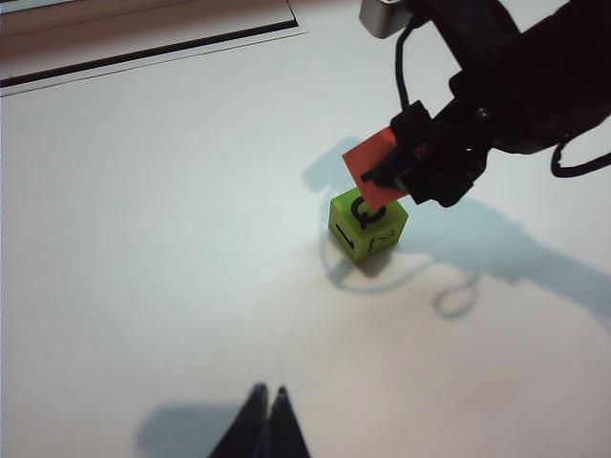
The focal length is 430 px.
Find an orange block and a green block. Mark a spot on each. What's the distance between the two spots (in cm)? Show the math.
Orange block: pixel (368, 153), depth ≈ 32.8 cm
Green block: pixel (364, 229), depth ≈ 38.1 cm
Difference in the image plane ≈ 5.8 cm
Depth difference = 38.1 − 32.8 = 5.3 cm
Straight-line distance = √(difference in the image plane² + depth difference²) = √(5.8² + 5.3²) = 7.9 cm
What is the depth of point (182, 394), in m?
0.364
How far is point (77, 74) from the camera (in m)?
0.544
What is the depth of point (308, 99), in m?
0.524
